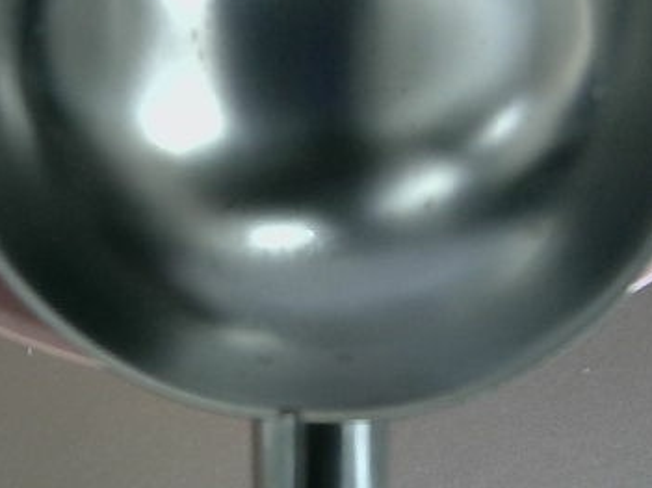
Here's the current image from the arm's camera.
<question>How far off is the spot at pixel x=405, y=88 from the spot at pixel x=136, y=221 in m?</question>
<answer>0.04</answer>
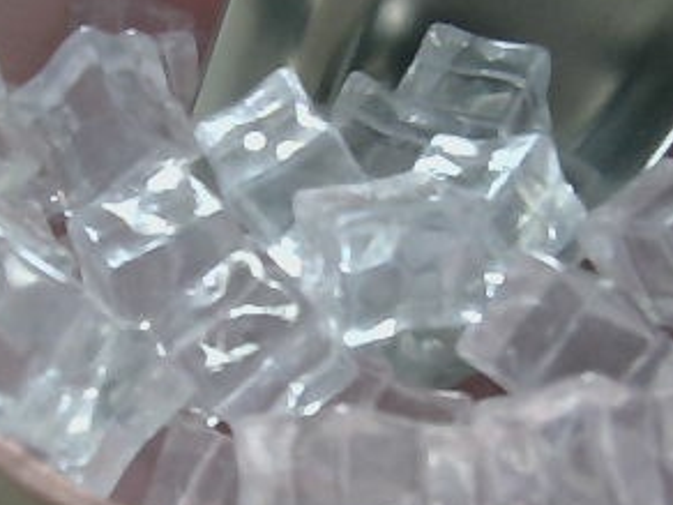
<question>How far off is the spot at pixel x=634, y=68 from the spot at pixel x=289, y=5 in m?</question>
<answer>0.07</answer>
